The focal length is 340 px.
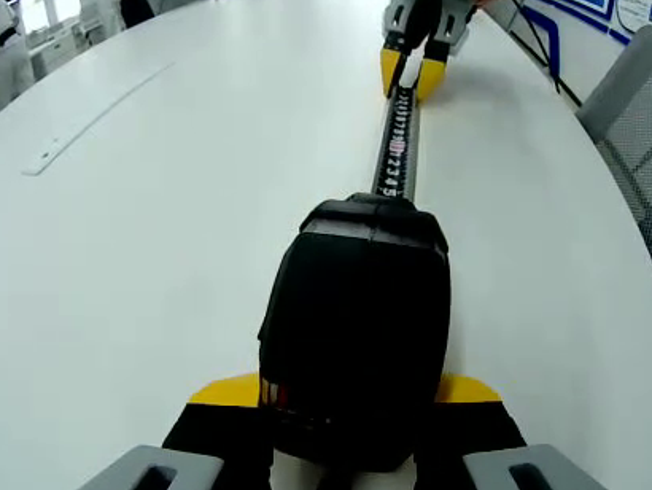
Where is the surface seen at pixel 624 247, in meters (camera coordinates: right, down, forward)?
(0.208, 0.006, 0.168)

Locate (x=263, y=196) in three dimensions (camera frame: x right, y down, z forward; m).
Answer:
(-0.042, -0.032, 0.219)

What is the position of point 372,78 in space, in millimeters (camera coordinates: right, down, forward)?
(50, -186, 343)

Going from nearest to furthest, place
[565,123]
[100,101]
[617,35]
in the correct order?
[565,123] < [100,101] < [617,35]

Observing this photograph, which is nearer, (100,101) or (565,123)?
(565,123)

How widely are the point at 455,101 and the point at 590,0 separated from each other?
8.566 ft

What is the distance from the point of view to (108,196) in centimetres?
23.2

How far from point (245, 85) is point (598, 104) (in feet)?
1.34

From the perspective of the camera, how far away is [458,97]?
30.8cm

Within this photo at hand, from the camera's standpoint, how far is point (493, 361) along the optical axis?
13.6cm

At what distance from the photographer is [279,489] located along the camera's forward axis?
0.354ft

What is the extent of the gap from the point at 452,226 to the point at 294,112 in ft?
0.61

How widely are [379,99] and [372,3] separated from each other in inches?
24.85

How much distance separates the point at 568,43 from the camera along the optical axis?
71.05 inches

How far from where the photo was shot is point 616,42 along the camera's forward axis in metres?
1.24

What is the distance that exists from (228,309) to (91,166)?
9.24 inches

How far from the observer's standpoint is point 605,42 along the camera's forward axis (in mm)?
1357

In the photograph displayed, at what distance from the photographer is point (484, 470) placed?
0.182ft

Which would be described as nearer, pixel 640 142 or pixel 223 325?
pixel 223 325

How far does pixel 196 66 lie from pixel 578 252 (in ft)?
1.68

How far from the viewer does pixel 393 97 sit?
0.932 feet

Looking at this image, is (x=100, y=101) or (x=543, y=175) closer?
(x=543, y=175)

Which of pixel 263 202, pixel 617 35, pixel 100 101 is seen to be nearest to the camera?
pixel 263 202
